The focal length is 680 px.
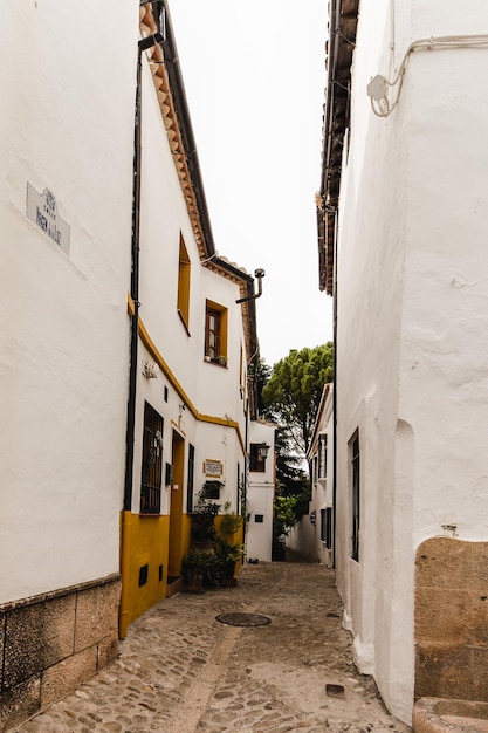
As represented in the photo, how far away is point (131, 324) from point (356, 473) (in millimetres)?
2914

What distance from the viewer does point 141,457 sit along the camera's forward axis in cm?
743

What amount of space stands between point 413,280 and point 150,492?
15.9 feet

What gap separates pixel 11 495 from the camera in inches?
154

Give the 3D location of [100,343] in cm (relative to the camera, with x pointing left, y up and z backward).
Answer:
(114, 18, -537)

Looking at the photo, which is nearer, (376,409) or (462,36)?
(462,36)

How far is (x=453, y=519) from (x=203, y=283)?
10017 millimetres

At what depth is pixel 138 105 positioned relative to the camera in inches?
274

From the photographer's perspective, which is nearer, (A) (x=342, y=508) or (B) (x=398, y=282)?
(B) (x=398, y=282)

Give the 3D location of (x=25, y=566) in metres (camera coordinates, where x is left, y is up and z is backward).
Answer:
(1.31, -1.19, -4.06)

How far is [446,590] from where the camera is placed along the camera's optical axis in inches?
164

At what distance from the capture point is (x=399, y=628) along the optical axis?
4.24 metres

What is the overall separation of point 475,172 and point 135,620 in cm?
546

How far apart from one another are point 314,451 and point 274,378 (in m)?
8.24

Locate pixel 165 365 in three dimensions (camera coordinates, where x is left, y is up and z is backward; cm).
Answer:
(104, 1, -904)

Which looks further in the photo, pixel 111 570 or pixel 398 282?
pixel 111 570

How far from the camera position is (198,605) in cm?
887

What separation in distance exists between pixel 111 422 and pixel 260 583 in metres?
8.03

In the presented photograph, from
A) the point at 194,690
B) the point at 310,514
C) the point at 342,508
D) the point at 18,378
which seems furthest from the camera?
the point at 310,514

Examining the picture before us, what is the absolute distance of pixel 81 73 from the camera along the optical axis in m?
5.04

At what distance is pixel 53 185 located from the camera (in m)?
4.54

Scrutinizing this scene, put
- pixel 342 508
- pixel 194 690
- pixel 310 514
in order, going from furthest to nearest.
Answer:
pixel 310 514 → pixel 342 508 → pixel 194 690

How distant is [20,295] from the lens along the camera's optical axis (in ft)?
13.4
